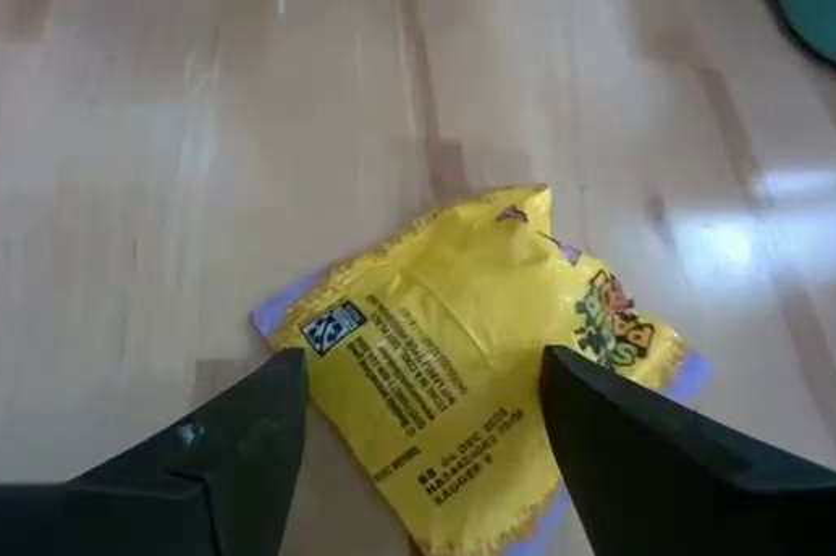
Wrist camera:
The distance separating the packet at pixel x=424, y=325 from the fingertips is 0.011 meters.
